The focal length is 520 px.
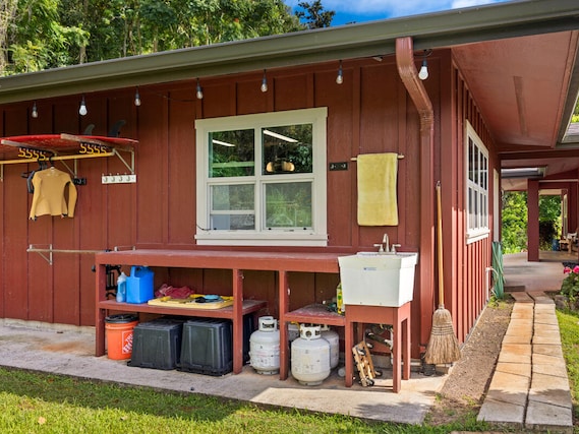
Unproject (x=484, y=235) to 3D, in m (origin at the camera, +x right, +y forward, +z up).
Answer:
(2.64, 7.01, -0.25)

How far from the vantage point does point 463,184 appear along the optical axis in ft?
16.6

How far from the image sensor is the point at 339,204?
14.9 ft

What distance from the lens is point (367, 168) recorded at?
4.36 meters

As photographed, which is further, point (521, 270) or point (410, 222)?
point (521, 270)

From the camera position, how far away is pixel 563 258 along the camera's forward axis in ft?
48.8

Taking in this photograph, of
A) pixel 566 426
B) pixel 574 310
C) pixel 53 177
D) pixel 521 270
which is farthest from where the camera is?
pixel 521 270

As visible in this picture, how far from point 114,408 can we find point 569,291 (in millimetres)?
6344

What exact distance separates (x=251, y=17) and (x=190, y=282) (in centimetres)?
1311

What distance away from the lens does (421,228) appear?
13.7 ft

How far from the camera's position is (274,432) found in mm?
3076

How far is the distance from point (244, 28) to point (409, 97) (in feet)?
43.7

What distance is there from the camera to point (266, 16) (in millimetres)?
16509

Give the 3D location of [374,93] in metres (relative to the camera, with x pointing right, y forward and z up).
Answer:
(0.72, 4.41, 1.05)

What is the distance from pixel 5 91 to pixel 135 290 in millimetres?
2296

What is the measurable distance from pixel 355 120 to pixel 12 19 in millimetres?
13054

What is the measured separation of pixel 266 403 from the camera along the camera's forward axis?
11.6 feet

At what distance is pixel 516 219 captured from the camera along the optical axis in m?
23.5

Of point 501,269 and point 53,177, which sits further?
point 501,269

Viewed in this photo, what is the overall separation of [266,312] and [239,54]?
7.48 ft

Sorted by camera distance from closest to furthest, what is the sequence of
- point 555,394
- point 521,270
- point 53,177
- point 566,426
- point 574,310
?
point 566,426 < point 555,394 < point 53,177 < point 574,310 < point 521,270

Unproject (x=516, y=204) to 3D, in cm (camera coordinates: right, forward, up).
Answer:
(1080, 2466, 58)

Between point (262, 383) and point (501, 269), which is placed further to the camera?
point (501, 269)
